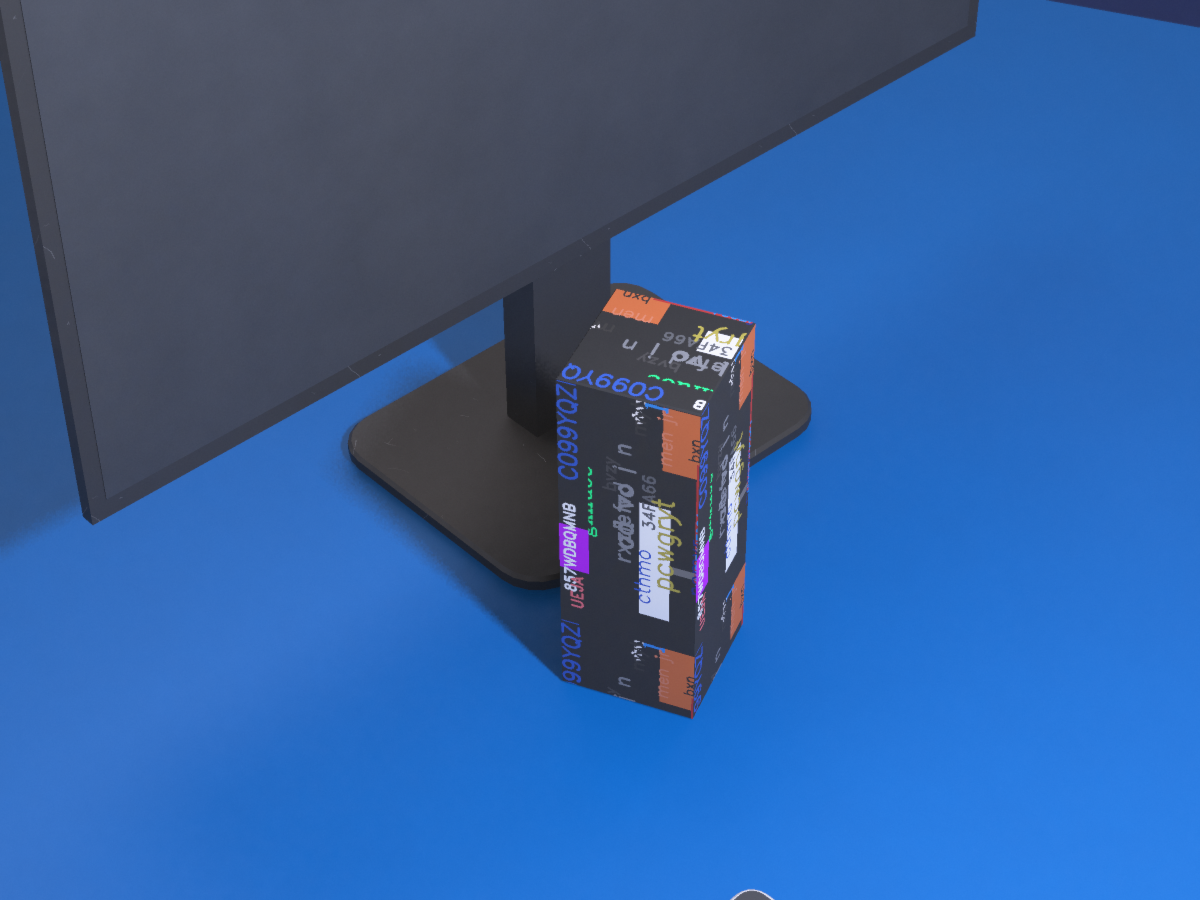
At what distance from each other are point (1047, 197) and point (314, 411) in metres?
0.480

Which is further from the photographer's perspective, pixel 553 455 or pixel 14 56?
pixel 553 455

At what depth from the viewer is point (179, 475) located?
1.246 metres

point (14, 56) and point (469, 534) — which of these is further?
point (469, 534)

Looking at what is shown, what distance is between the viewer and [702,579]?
4.095 ft

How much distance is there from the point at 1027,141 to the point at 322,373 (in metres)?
0.589

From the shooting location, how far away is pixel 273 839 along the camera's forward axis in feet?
4.080

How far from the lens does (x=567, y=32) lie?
4.207ft

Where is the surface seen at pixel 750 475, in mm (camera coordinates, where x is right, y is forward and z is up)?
(82, 1437, -14)

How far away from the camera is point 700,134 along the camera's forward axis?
54.99 inches

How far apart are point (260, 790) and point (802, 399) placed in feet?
1.285

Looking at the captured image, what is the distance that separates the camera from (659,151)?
1379 mm

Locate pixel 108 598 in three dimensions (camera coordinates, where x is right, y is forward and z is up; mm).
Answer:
(-254, 1367, -77)

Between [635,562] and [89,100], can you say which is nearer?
[89,100]

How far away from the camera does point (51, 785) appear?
1270mm

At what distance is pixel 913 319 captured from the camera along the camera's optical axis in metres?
1.539

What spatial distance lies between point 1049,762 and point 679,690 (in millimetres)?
182
